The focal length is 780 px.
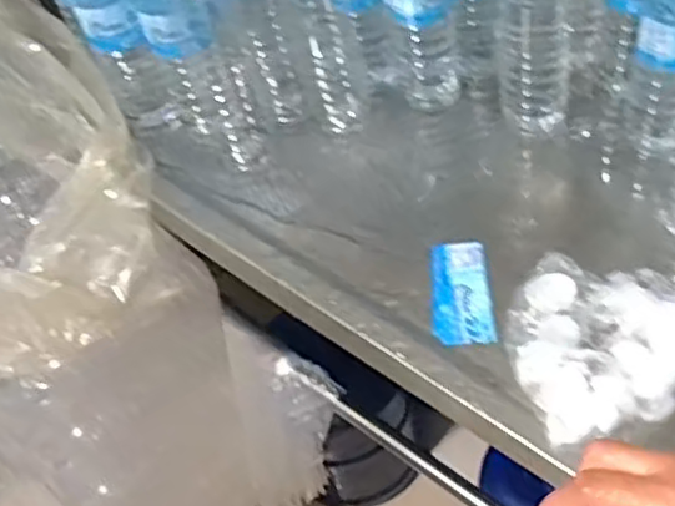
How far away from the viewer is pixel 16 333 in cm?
72.1

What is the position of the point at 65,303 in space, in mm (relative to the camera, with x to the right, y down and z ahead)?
(-234, 48, 734)

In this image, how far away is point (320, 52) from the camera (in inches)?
30.39

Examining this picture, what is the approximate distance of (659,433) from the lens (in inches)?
21.44

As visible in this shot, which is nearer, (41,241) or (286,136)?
(41,241)

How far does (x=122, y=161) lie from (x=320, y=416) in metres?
0.425

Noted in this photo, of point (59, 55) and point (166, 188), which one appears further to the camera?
point (59, 55)

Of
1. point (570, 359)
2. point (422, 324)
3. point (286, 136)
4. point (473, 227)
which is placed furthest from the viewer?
point (286, 136)

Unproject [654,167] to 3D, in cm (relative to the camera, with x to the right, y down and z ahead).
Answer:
(30.4, -8.2, 72.2)

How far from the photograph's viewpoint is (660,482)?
1.077 feet

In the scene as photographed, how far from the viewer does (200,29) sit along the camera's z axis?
753 mm

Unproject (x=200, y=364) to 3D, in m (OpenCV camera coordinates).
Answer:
(-0.147, 0.126, 0.889)

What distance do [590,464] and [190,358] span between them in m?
0.588

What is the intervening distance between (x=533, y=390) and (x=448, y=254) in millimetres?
162

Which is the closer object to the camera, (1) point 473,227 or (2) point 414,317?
(2) point 414,317

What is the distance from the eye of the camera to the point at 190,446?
0.971m

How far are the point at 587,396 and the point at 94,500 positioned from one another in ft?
1.952

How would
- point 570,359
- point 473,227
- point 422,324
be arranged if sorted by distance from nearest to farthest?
1. point 570,359
2. point 422,324
3. point 473,227

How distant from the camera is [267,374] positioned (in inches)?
39.37

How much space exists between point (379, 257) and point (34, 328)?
0.306 m

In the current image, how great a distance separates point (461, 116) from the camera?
821 millimetres

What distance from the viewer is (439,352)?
2.061 feet

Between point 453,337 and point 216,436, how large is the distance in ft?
1.493
